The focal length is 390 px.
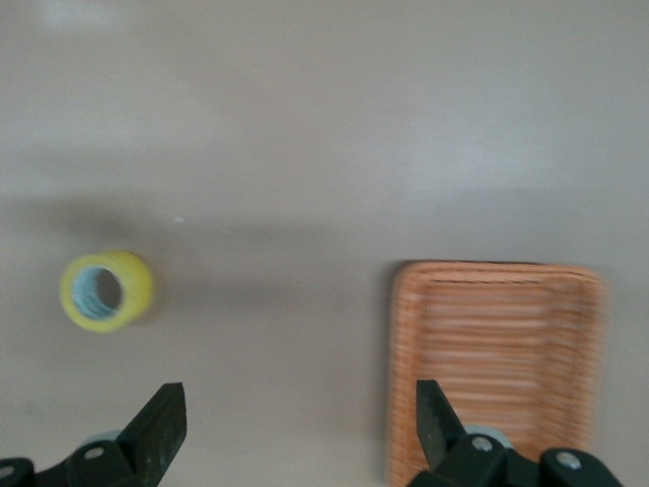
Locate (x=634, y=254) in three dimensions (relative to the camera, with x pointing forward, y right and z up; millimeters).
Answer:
(509, 402, -12)

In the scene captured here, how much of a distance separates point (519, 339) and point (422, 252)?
0.18m

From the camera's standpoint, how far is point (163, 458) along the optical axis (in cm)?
12.9

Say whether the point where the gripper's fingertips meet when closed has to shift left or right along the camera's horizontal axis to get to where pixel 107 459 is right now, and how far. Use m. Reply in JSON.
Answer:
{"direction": "left", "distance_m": 0.046}

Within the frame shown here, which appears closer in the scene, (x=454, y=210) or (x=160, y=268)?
(x=454, y=210)

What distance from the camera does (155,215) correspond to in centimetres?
54.4

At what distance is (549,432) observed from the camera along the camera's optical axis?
20.44 inches

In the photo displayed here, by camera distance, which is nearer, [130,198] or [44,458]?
[130,198]

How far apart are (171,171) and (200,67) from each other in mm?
144

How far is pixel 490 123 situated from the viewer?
0.50 meters

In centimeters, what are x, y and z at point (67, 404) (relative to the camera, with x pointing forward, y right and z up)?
(58.5, -39.1, -24.0)

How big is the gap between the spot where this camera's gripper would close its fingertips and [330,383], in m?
0.41

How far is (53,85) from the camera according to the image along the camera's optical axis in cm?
52.9

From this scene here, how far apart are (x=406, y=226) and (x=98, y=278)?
421mm

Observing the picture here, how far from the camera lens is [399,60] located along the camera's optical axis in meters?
0.50

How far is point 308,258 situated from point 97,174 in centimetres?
31.5

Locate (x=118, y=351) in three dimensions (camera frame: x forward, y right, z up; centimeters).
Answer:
(57.2, -30.7, -15.6)

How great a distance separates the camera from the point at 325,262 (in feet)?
1.76

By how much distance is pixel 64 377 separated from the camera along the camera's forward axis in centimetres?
58.0

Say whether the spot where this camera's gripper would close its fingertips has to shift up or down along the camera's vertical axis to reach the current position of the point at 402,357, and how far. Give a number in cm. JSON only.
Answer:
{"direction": "down", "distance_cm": 8.1}

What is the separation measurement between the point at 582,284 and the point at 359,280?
0.28 meters

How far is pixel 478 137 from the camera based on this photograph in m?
0.50

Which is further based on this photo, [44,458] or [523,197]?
[44,458]

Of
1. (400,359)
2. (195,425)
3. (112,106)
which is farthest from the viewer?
(195,425)

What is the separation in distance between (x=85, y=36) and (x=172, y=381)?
19.35 inches

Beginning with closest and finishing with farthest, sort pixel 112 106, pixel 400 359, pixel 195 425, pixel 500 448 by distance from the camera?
1. pixel 500 448
2. pixel 400 359
3. pixel 112 106
4. pixel 195 425

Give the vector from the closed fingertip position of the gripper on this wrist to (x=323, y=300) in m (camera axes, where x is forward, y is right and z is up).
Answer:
(0.379, 0.007, -0.017)
